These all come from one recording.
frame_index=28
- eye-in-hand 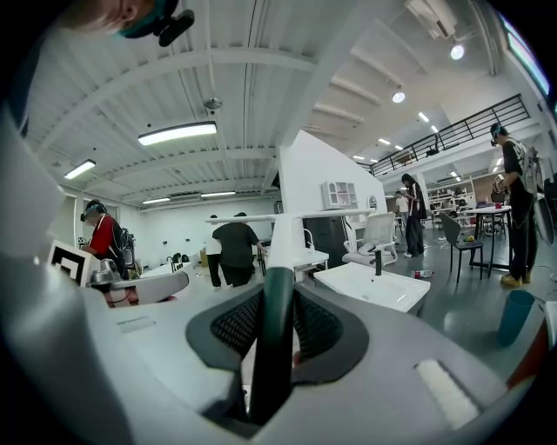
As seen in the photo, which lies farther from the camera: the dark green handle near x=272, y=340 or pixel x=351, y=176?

pixel x=351, y=176

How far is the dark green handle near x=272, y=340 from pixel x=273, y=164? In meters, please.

3.14 m

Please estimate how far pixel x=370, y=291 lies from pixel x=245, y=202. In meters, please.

4.87 m

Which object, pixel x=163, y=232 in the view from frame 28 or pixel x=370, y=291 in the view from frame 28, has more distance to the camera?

pixel x=163, y=232 in the view from frame 28

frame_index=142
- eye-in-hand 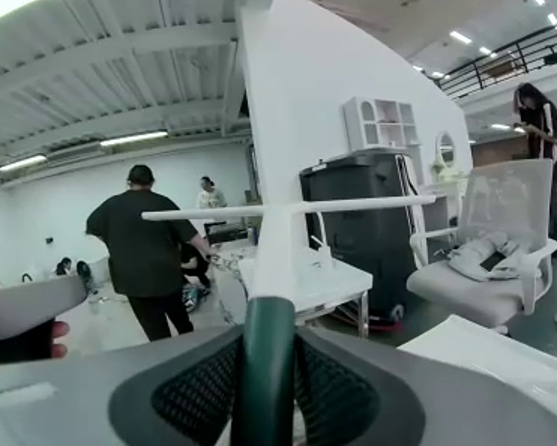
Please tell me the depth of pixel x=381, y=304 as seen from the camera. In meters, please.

1.19 m

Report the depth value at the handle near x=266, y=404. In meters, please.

0.08 m

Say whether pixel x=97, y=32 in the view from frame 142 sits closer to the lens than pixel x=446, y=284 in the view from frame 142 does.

no

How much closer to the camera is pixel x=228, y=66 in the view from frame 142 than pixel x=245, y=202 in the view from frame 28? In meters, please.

2.84 m

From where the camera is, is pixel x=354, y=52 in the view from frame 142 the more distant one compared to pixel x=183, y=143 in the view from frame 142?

no

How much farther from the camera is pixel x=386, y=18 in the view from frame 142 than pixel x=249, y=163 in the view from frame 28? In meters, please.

1.68 m

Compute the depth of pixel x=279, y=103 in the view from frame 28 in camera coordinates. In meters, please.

1.48 m

